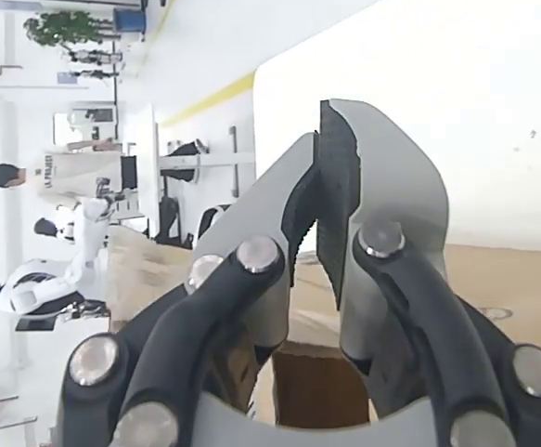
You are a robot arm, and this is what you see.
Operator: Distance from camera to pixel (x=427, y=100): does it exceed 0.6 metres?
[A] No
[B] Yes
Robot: A
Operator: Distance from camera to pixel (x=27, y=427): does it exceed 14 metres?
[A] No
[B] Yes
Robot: A
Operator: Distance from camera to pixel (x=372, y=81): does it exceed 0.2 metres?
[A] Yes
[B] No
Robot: A
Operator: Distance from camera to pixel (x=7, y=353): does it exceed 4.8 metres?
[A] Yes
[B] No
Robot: A
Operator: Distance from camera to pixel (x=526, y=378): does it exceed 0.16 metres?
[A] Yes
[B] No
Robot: B
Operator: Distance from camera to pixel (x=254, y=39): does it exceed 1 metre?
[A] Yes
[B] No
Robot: A
